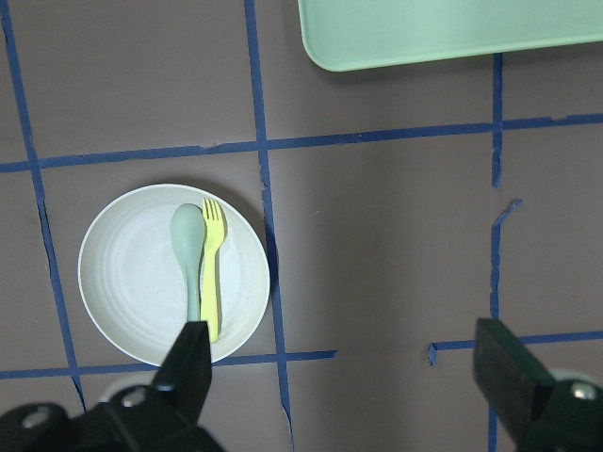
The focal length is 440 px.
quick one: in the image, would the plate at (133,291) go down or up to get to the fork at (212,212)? Up
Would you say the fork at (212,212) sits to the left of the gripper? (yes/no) Yes
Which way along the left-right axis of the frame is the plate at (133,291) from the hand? Left
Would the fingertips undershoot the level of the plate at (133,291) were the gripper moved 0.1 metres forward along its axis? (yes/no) Yes
